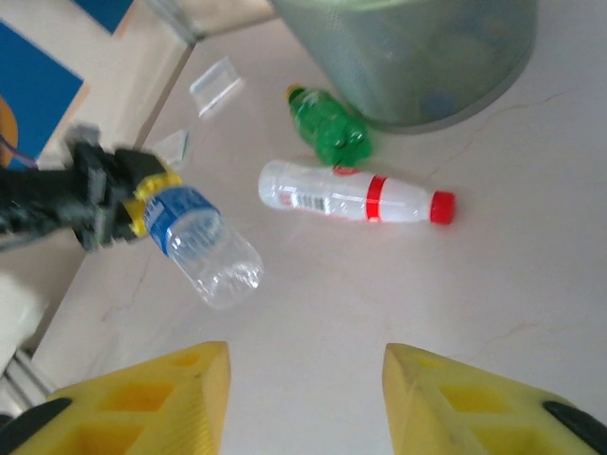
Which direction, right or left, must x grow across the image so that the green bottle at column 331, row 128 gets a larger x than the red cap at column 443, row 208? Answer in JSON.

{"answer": "left"}

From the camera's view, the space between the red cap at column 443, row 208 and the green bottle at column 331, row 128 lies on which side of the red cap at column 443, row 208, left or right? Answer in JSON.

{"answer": "left"}

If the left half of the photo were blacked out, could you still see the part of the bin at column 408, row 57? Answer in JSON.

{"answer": "yes"}

